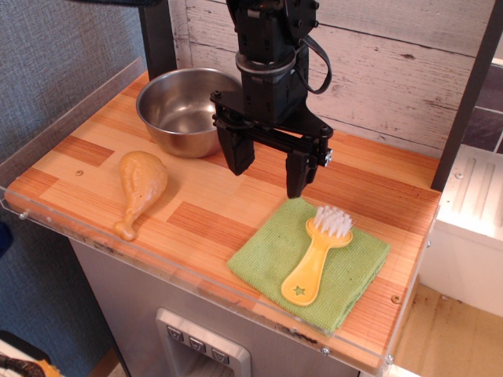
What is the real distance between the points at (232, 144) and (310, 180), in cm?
6.8
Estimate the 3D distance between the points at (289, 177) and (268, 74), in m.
0.085
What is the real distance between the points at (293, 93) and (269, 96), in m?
0.025
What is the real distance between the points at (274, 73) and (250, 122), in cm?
7.1
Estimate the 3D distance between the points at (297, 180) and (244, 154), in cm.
6.2
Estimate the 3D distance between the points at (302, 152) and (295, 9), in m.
0.096
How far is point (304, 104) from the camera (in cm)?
35.0
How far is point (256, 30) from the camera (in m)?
0.292
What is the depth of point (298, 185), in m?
0.355
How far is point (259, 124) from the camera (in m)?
0.339
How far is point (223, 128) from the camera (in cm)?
36.4
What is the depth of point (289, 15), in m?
0.279
